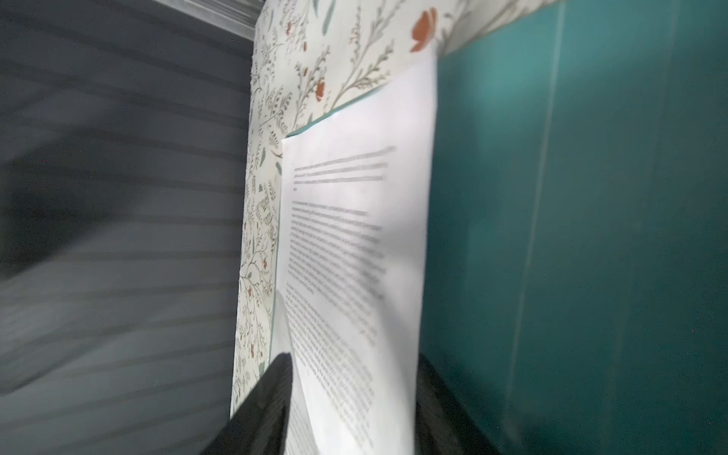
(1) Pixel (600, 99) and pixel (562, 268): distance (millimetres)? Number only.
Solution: 40
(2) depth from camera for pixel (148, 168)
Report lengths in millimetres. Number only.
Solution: 408
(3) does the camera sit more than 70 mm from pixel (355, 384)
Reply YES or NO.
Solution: YES
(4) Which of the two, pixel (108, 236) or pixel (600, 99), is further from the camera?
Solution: pixel (108, 236)
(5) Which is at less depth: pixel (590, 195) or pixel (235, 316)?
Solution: pixel (590, 195)
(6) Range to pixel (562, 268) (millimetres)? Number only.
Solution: 66
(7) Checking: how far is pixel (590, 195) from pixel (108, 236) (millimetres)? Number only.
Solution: 541
